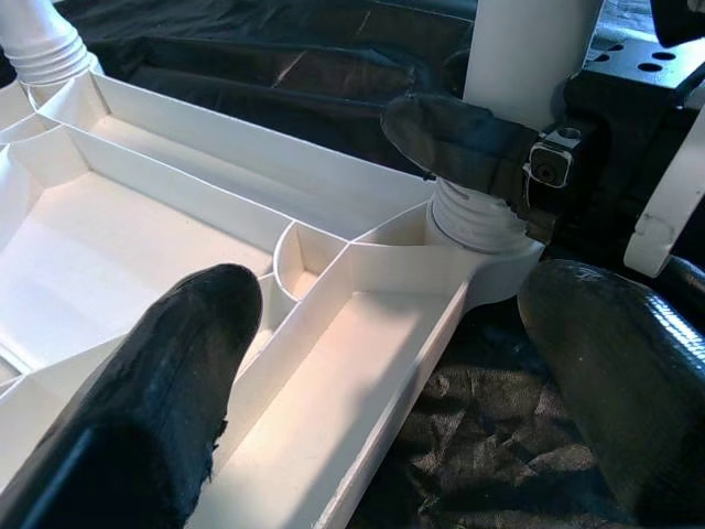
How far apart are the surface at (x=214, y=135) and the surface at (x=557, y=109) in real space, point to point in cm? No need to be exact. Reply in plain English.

Approximately 18 cm.

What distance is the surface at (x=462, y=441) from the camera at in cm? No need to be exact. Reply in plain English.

Maybe 14 cm.

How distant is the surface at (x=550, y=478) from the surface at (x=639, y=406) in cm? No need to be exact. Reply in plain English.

~8 cm

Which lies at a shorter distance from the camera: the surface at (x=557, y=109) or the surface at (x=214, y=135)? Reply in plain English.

The surface at (x=557, y=109) is closer.

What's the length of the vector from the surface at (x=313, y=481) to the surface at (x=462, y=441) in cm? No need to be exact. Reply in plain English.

Roughly 5 cm in a straight line.

